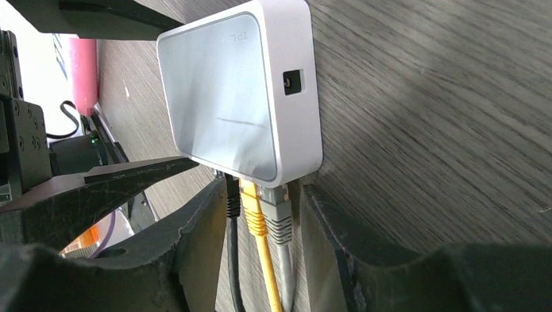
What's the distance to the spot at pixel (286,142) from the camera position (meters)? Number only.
0.125

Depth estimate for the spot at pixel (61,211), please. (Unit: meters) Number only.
0.121

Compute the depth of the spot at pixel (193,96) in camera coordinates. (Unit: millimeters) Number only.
164

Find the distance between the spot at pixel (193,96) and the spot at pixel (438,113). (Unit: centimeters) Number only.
11.0

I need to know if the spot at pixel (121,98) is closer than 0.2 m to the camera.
no

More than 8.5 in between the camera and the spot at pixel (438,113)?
no

